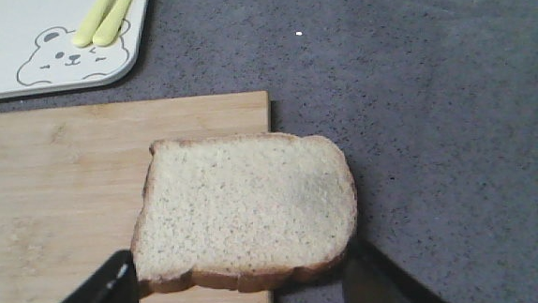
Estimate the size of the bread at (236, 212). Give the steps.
Physical size ≈ 13.6 cm
Opposite edges: (140, 215), (355, 209)
Size in the image = √((355 − 140)² + (215 − 209)²) = 215 px
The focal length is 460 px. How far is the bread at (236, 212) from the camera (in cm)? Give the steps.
Distance from the camera = focal length × physical size ÷ size in the image = 460 × 13.6 ÷ 215 = 29.1 cm
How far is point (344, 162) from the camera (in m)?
0.299
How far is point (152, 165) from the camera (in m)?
0.323
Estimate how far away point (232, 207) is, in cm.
29.3
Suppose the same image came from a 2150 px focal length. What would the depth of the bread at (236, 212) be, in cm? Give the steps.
Distance from the camera = focal length × physical size ÷ size in the image = 2150 × 13.6 ÷ 215 = 136.0 cm
